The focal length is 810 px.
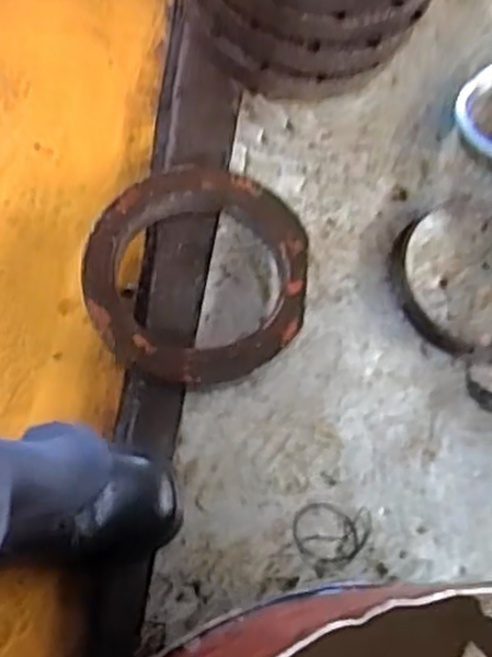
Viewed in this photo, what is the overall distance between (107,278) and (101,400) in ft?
0.39

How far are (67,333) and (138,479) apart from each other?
18.5cm

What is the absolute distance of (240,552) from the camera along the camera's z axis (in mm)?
724

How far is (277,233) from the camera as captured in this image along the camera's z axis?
0.81 meters

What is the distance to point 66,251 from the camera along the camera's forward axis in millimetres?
834

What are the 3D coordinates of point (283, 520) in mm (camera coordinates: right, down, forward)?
(30, 172, 739)

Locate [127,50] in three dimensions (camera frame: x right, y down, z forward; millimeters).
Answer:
(-138, -320, 917)

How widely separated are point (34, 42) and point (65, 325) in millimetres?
357

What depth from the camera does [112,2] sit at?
3.097ft

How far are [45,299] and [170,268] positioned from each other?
13.2 cm

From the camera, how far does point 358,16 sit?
2.607ft

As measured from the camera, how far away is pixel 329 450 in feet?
2.53

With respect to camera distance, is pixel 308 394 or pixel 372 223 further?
pixel 372 223

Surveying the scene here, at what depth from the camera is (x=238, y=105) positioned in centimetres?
87.8

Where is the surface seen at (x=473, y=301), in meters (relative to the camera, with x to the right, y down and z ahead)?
(0.226, -0.028, 0.864)

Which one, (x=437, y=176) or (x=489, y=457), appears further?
(x=437, y=176)

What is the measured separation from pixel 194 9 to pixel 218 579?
0.59m

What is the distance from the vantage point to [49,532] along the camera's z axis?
0.66 m

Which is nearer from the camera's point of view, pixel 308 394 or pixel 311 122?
pixel 308 394

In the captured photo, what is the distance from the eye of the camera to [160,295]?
0.80 m

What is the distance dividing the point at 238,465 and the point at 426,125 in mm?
451
